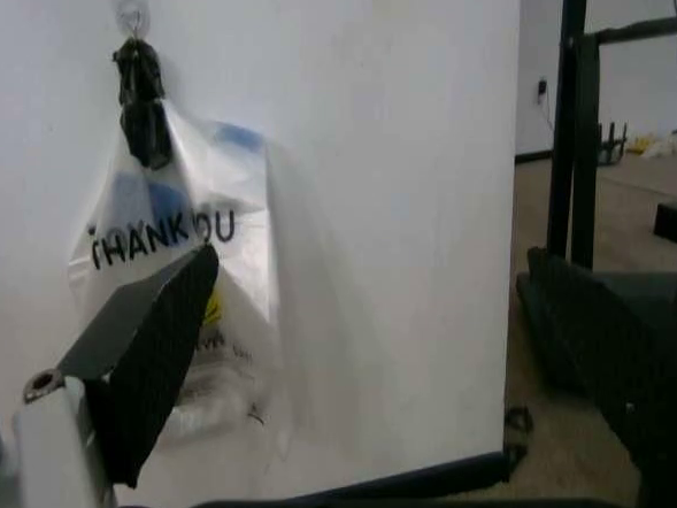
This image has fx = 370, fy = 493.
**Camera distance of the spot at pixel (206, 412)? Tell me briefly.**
Depth: 22.9 inches.

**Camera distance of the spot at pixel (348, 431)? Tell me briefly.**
Depth: 24.8 inches.

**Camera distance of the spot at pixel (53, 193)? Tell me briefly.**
Depth: 19.1 inches.

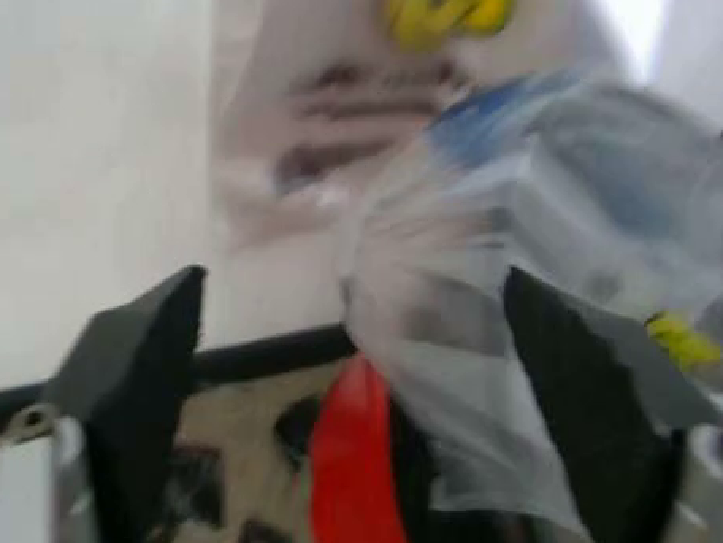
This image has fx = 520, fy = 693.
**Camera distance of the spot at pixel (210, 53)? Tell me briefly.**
Depth: 13.0 inches.

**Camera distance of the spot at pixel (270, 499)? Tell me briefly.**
Depth: 20.7 inches.

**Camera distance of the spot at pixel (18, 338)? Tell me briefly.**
Depth: 16.2 inches.

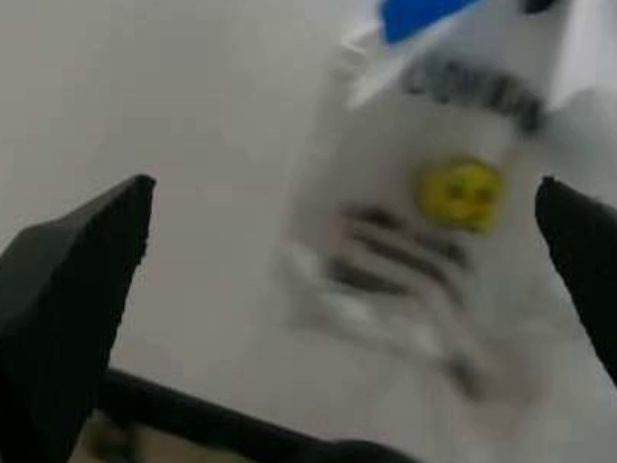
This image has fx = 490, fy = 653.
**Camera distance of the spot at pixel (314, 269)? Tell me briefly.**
Depth: 21.0 inches.

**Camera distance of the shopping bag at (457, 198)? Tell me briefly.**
Depth: 19.5 inches.

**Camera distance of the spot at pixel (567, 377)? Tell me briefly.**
Depth: 24.9 inches.

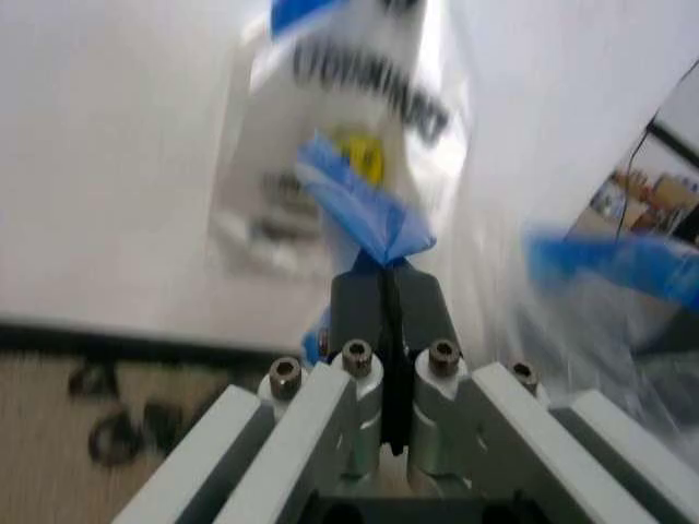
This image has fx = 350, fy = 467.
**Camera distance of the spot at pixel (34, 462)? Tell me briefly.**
Depth: 17.2 inches.

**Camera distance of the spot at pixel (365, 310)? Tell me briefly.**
Depth: 4.2 inches.

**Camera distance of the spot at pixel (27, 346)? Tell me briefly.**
Depth: 19.2 inches.

